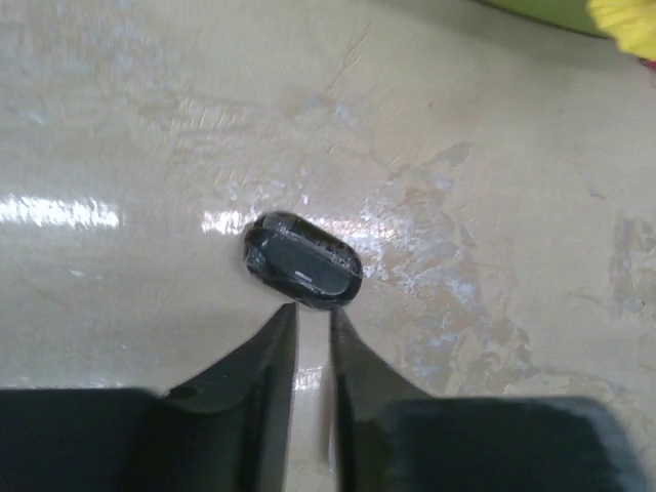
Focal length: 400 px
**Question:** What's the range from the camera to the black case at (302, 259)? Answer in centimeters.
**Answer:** 20.1 centimeters.

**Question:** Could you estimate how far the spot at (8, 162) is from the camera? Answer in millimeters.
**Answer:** Around 182 millimeters.

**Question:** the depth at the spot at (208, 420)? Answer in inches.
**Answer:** Roughly 1.6 inches from the viewpoint.

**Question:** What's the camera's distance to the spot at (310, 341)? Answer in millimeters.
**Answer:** About 227 millimeters.

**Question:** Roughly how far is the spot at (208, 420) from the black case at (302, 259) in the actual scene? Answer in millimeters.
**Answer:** I'd say 161 millimeters.

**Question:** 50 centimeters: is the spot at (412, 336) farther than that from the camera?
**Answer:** No

